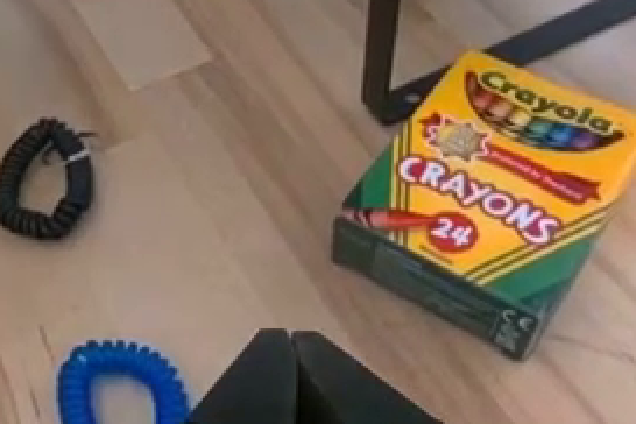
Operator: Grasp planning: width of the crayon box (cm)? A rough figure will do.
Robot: 7
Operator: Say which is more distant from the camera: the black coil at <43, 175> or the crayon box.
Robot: black coil
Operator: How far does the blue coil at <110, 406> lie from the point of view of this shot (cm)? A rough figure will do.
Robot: 24
